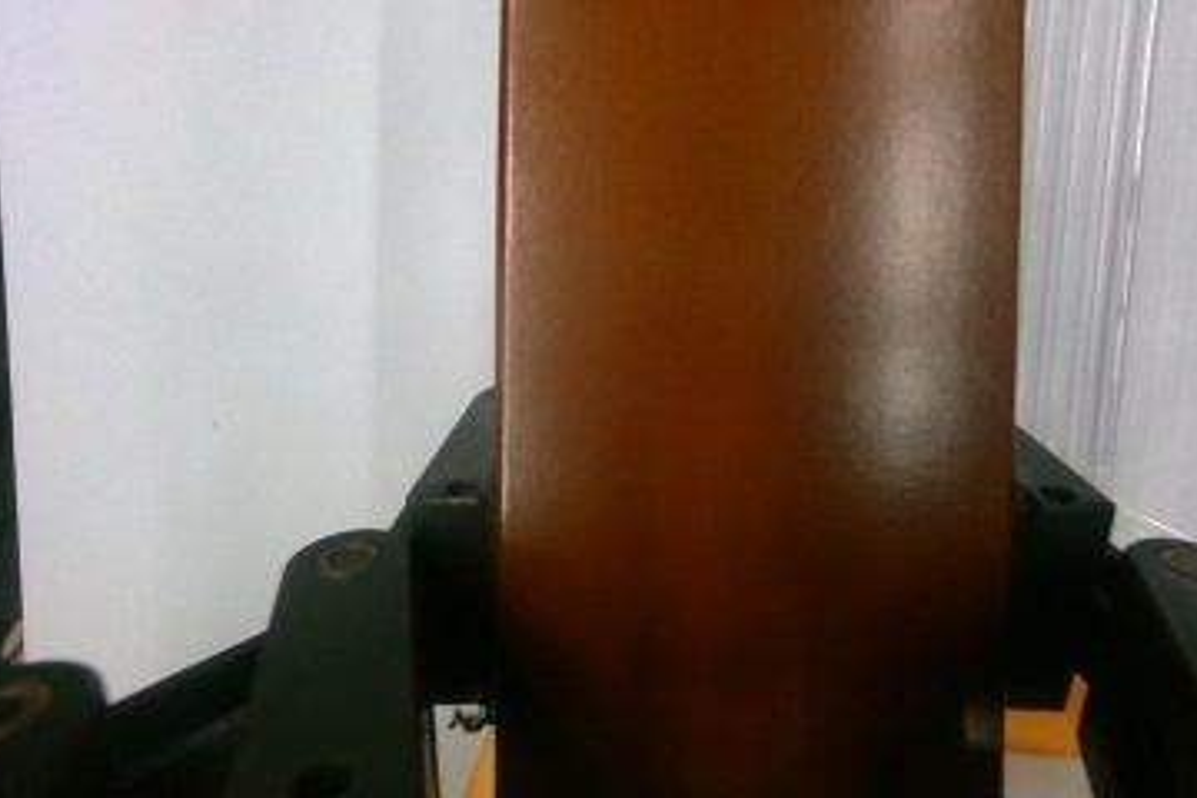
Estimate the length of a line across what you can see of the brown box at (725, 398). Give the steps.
Real size ≈ 5.0 cm
Edge pixels: (501, 396), (1013, 401)
Apparent size = sqrt((1013 - 501)^2 + (401 - 396)^2) = 512 px
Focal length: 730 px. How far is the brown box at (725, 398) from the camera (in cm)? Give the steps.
Depth = focal length * real size / apparent size = 730 * 5.0 / 512 = 7.1 cm
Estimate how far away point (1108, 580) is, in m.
0.072
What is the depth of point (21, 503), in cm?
21.2
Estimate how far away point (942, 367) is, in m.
0.070
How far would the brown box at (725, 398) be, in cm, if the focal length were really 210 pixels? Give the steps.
Depth = focal length * real size / apparent size = 210 * 5.0 / 512 = 2.1 cm
